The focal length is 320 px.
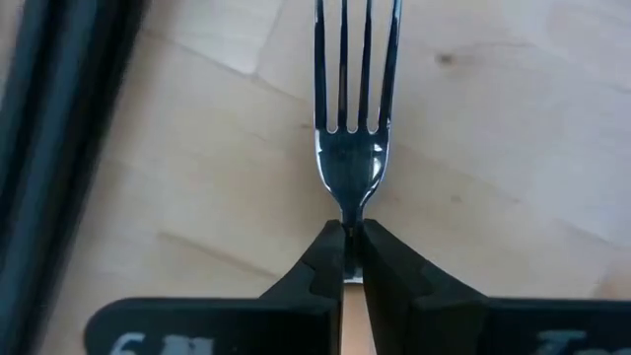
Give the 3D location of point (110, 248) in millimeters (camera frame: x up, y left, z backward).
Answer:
(-26, 78, -120)

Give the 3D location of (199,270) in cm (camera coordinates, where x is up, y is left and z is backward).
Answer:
(-3.4, 4.5, -12.1)

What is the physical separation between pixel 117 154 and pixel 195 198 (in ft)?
0.103

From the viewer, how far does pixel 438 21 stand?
0.337 ft

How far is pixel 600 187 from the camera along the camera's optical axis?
0.369 feet

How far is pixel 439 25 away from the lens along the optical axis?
103mm

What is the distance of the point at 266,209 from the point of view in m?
0.116

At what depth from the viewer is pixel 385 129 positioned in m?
0.103

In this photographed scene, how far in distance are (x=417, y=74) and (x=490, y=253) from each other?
71mm

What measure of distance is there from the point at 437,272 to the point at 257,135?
7.2 cm

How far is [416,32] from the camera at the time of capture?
0.103 metres

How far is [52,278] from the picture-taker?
0.385ft

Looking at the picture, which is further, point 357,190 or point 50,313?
point 50,313

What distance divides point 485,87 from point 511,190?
38mm

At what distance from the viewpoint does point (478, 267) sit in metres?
0.119
